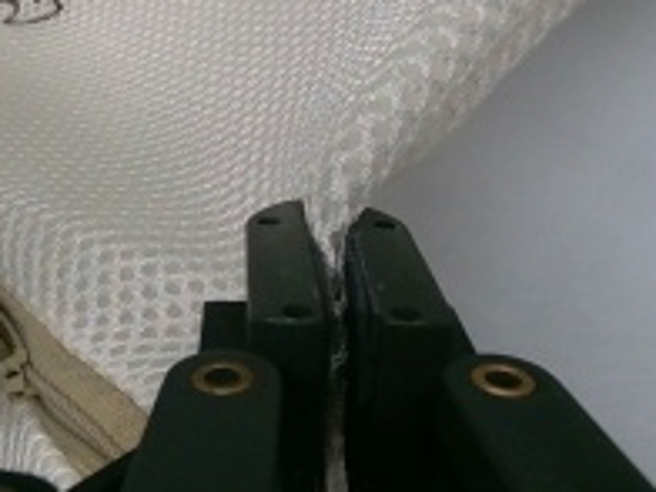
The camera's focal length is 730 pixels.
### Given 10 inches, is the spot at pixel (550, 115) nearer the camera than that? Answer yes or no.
Yes.

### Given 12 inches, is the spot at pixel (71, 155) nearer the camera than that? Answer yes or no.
Yes.

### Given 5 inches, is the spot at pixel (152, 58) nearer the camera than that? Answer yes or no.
No.

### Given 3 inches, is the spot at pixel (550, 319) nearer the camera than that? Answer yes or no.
No.

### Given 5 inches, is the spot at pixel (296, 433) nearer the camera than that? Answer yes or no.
Yes.

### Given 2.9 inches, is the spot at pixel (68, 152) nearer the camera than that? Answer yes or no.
No.

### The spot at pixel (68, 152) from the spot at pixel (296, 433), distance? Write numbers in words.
Five inches.

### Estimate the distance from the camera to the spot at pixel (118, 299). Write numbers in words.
Five inches.

